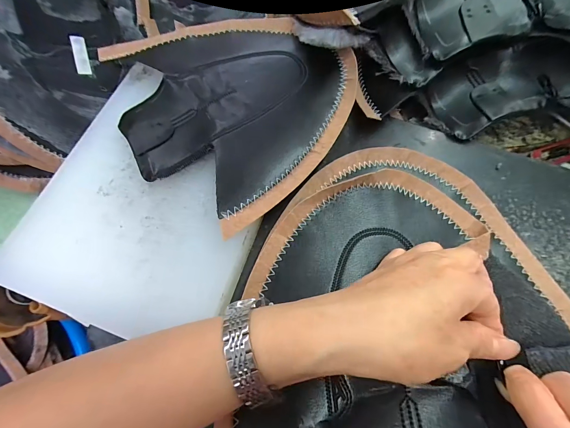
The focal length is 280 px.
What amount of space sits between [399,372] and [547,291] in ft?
0.511

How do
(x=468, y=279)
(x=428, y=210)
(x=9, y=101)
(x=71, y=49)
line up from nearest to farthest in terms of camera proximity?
(x=468, y=279) < (x=428, y=210) < (x=9, y=101) < (x=71, y=49)

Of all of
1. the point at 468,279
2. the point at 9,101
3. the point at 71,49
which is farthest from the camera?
the point at 71,49

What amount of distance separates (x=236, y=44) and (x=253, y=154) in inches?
5.08

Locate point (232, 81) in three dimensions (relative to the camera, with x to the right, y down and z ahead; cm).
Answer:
(-5.1, -12.9, 26.8)

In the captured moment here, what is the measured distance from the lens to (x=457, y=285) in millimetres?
139

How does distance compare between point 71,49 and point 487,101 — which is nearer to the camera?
point 487,101

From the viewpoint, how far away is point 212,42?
11.64 inches

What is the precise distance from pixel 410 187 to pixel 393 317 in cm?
13.4

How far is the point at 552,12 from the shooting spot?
24.7cm

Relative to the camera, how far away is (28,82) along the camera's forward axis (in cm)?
27.9

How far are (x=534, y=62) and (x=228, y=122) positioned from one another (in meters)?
0.303

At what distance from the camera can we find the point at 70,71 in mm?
302

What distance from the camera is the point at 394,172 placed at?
0.227 metres

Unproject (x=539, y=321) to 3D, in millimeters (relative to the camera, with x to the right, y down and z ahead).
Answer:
(162, 68, 176)

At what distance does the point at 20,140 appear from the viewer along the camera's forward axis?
264 millimetres

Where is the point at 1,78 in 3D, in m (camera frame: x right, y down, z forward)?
(-0.275, -0.131, 0.267)

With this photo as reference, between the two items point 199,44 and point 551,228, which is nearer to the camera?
point 551,228

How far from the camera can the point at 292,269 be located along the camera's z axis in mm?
214

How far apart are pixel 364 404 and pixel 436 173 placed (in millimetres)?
191

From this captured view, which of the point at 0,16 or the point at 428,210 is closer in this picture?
the point at 428,210

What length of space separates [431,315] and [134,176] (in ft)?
0.825

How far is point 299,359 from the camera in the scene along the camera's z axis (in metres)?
0.121
